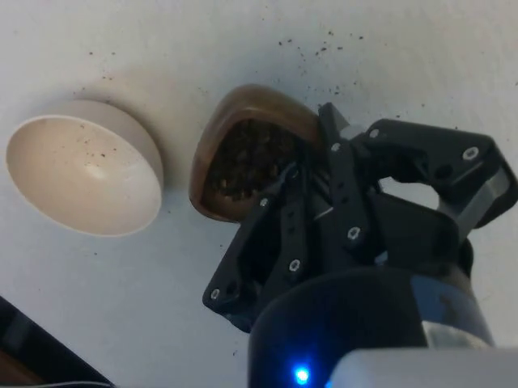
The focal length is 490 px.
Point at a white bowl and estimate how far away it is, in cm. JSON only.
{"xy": [82, 170], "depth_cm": 42.9}
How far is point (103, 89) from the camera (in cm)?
38.1
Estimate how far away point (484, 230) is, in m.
0.431
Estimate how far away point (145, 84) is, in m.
0.373
